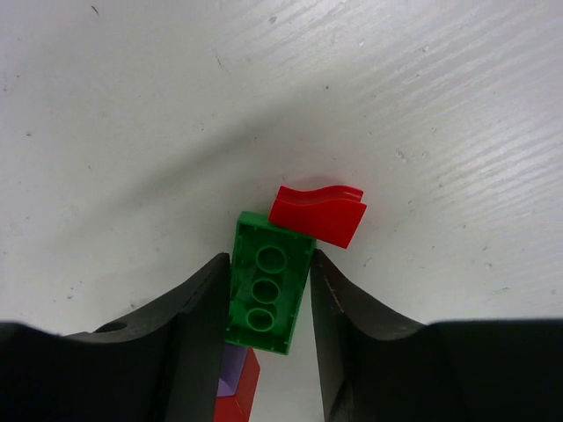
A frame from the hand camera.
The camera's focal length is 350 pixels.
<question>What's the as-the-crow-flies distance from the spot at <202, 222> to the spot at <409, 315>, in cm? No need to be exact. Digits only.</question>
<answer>10</answer>
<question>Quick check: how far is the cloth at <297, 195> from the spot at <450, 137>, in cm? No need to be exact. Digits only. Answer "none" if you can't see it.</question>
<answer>none</answer>
